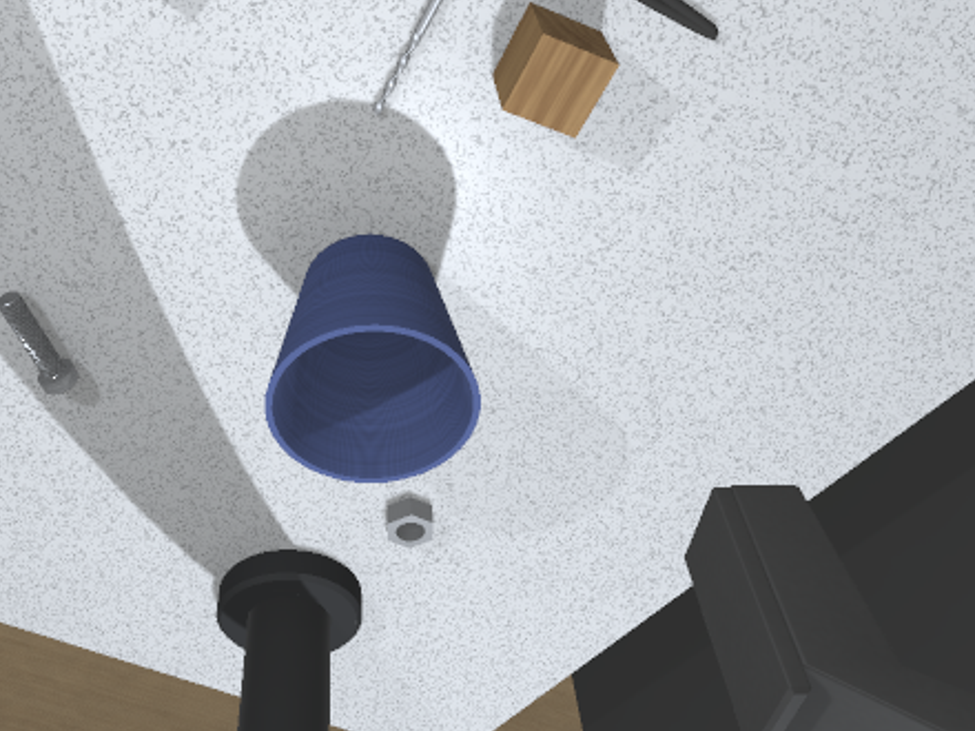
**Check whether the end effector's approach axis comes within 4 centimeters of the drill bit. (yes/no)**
no

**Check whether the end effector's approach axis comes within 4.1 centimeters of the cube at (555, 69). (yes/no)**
no

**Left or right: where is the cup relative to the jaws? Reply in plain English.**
My answer: right.

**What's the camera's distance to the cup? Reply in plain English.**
That's 45.2 centimeters.

